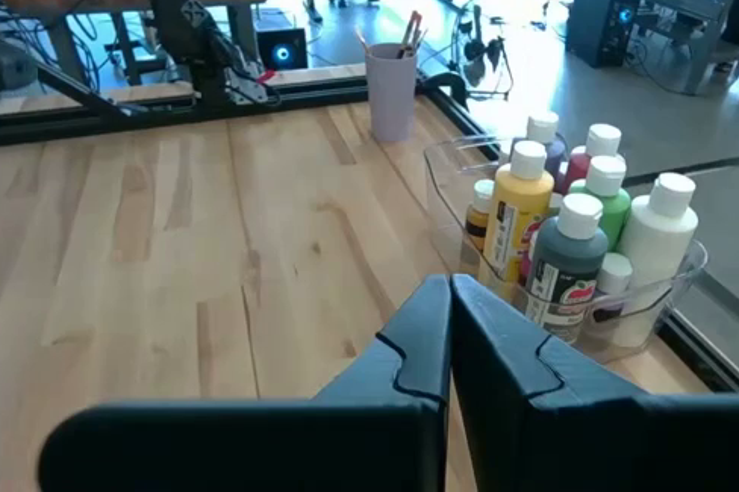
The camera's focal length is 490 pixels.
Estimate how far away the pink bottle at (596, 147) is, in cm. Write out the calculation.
Physical span ≈ 5.1 cm
Endpoints: (568, 164), (620, 133)
Apparent span = √((620 − 568)² + (164 − 133)²) = 61 px
Distance = focal length × physical span / apparent span = 490 × 5.1 / 61 = 41.0 cm
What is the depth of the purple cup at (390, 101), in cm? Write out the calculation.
Physical span ≈ 14.3 cm
Endpoints: (390, 43), (390, 141)
Apparent span = 141 − 43 = 98 px
Distance = focal length × physical span / apparent span = 490 × 14.3 / 98 = 71.5 cm
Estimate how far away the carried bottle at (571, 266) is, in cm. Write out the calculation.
Physical span ≈ 4.6 cm
Endpoints: (533, 255), (597, 274)
Apparent span = √((597 − 533)² + (274 − 255)²) = 67 px
Distance = focal length × physical span / apparent span = 490 × 4.6 / 67 = 33.6 cm
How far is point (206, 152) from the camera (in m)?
0.71
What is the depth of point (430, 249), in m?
0.55
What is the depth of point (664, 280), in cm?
37.5
